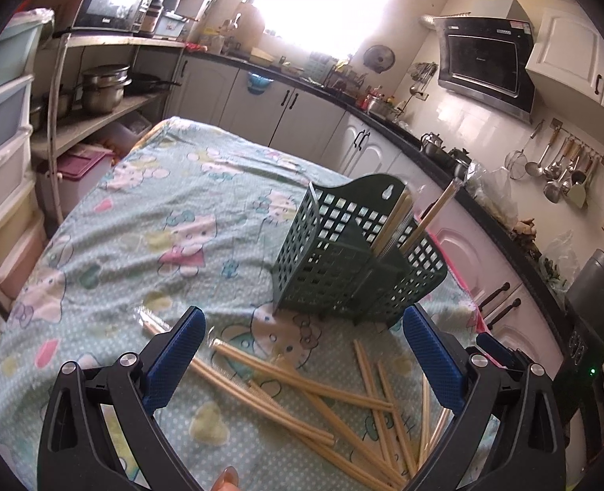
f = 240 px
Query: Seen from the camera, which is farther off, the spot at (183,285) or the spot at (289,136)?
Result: spot at (289,136)
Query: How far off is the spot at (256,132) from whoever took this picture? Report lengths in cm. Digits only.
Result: 161.9
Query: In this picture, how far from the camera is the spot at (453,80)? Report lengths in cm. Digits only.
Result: 117.9
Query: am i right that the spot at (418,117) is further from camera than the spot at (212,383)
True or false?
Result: True.
